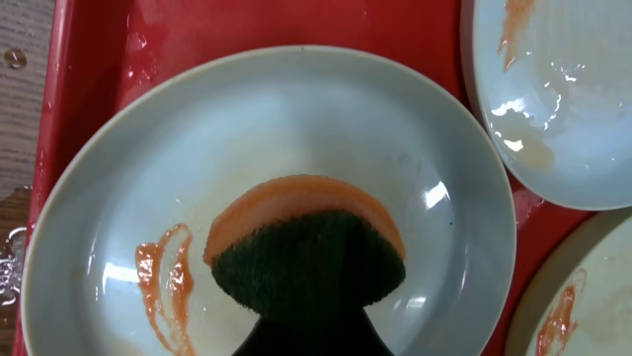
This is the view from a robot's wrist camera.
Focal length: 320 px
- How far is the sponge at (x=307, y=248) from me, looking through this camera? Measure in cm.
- Looks like 7.4 cm.
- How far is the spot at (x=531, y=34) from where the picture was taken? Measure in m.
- Roughly 0.135 m.
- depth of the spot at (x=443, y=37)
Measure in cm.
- 12.9 cm or so.
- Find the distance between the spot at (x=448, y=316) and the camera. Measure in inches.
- It's about 6.4 in away.
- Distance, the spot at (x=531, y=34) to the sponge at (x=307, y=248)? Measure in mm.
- 136 mm
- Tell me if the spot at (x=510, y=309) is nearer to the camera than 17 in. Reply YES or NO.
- YES.
